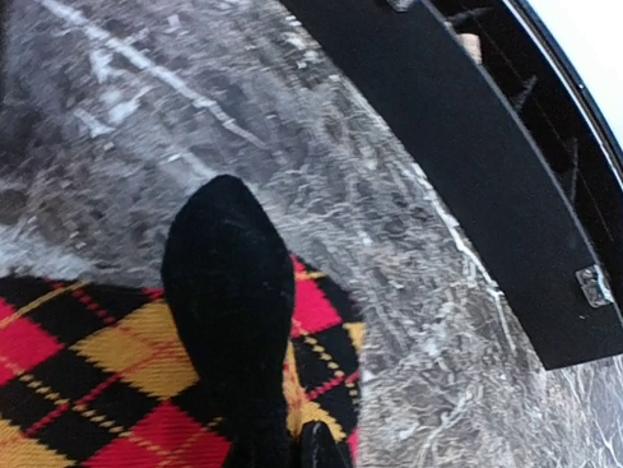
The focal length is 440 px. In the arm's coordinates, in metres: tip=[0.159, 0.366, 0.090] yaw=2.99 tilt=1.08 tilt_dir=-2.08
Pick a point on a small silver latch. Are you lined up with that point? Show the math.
Small silver latch: pixel (591, 279)
Where the gripper would land, going straight down: (168, 438)
Offset right in the picture ~ 0.237 m
Offset up in the picture ~ 0.085 m
Picture right, in the arm's axes = (cos(yaw), sin(yaw)) = (cos(2.99), sin(2.99)) = (-0.989, 0.151)
Picture up, in the arm's axes = (-sin(yaw), cos(yaw)) = (-0.151, -0.989)
Move = offset right * picture right + offset up * picture up = 0.237 * (-0.989, 0.151) + 0.085 * (-0.151, -0.989) = (-0.247, -0.048) m
Target = tip + move = (0.159, 0.366) + (-0.247, -0.048) = (-0.088, 0.318) m
Length of the move = sqrt((-0.247)**2 + (-0.048)**2) = 0.252 m
Lined up (within 0.02 m)? 0.252 >= 0.02, so no
